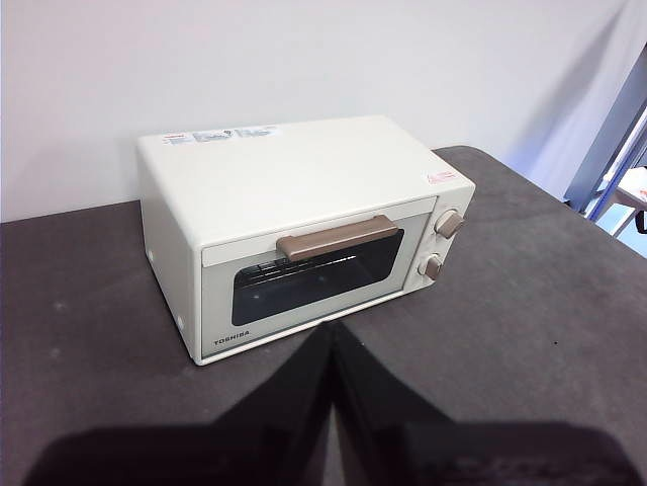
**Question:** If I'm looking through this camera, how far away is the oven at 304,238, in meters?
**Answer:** I'd say 0.458 meters.

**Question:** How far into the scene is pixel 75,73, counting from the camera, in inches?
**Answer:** That's 24.1 inches.

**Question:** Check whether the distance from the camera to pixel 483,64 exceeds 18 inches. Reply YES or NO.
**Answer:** YES

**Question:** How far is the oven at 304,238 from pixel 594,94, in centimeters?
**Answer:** Approximately 127.8 centimeters.

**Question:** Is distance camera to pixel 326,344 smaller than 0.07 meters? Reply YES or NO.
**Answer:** NO

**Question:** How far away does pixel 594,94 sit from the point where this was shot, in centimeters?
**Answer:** Maybe 135.5 centimeters.

